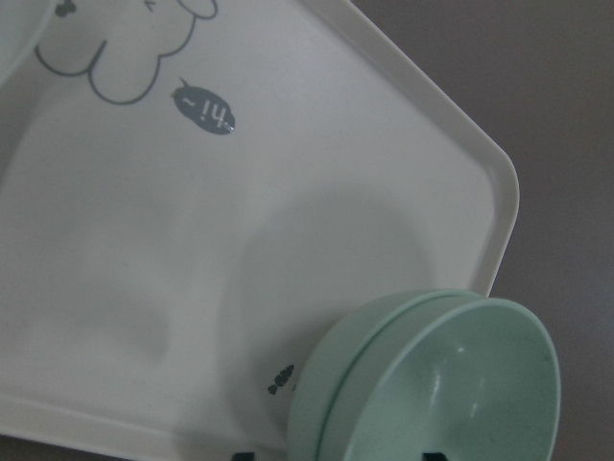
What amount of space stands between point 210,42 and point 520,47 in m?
0.220

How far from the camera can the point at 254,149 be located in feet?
0.672

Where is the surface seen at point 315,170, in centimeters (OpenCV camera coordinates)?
(0.4, -3.1, 22.2)

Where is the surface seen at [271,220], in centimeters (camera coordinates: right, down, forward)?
(-1.7, -0.6, 21.2)

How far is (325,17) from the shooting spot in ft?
0.714

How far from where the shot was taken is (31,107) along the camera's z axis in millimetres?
159

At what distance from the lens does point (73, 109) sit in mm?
166

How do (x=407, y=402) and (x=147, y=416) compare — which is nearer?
(x=147, y=416)

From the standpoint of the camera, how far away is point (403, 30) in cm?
24.7

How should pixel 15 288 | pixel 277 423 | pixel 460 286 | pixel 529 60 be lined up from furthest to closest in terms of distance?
pixel 529 60
pixel 460 286
pixel 277 423
pixel 15 288

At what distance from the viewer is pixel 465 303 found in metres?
0.185

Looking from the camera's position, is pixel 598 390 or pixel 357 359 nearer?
pixel 357 359

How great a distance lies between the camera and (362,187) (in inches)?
9.38

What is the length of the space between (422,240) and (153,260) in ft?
0.507

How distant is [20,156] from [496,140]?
0.267 meters

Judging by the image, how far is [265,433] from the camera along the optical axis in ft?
0.716

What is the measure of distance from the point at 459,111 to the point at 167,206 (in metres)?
0.176

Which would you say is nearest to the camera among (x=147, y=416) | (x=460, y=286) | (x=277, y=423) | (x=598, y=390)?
(x=147, y=416)

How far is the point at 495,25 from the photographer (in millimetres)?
287

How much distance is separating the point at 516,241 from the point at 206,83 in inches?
9.34

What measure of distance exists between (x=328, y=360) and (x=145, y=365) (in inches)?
3.01

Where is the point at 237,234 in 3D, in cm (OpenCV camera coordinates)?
(-3.2, 0.1, 20.3)

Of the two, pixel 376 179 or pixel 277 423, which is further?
pixel 376 179
